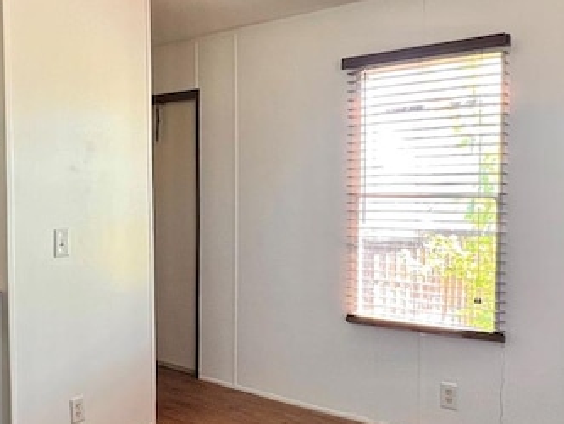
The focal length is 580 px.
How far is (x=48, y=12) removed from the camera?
2.56 m

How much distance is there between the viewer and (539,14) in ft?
9.54

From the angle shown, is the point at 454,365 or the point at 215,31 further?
the point at 215,31

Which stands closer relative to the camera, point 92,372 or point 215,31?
point 92,372

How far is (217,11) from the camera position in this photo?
11.7ft

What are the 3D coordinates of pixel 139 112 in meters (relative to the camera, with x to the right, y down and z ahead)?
(-0.79, -0.54, 3.10)

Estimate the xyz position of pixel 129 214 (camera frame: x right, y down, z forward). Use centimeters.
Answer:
(-83, 1, 303)

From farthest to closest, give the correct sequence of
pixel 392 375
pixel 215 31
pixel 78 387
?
pixel 215 31 > pixel 392 375 > pixel 78 387

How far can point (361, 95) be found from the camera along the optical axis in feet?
11.0

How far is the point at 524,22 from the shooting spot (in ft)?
9.65

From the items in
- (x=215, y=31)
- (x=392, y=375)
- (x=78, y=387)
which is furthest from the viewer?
(x=215, y=31)

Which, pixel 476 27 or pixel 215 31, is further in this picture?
pixel 215 31

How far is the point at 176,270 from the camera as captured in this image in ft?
14.1

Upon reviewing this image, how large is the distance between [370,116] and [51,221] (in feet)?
5.98

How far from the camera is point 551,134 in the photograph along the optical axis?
9.45 ft

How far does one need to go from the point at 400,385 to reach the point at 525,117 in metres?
1.53

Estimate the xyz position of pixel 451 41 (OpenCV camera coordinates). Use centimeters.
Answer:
(84, -87, 309)

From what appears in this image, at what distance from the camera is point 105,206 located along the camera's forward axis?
288 cm

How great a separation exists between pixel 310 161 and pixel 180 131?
1.18m

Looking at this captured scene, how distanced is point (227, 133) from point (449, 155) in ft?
4.90

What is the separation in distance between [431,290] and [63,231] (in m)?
1.90

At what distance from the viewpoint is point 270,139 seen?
372cm

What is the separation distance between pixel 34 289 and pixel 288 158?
69.6 inches
